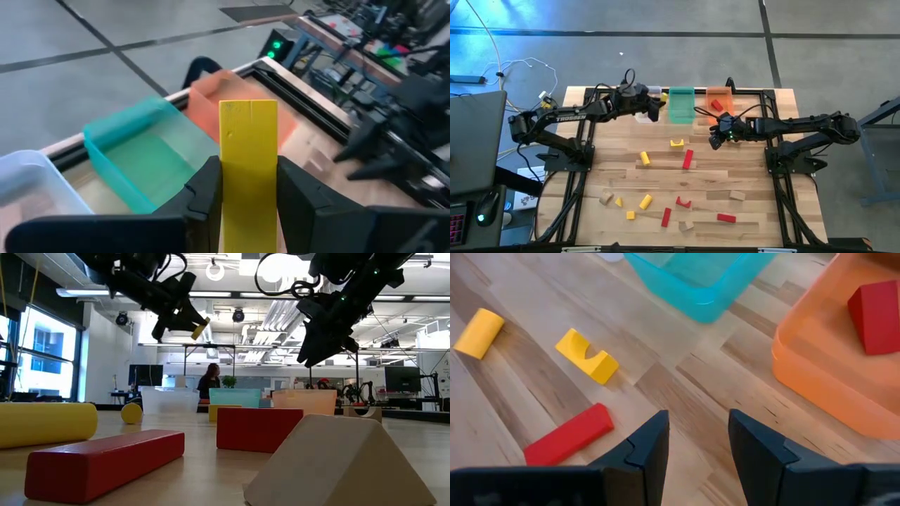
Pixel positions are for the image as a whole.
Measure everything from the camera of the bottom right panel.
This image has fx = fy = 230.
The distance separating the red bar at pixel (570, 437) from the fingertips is 17.1 cm.
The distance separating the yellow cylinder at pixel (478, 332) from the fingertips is 32.6 cm.
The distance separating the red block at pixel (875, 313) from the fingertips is 21.6 cm.
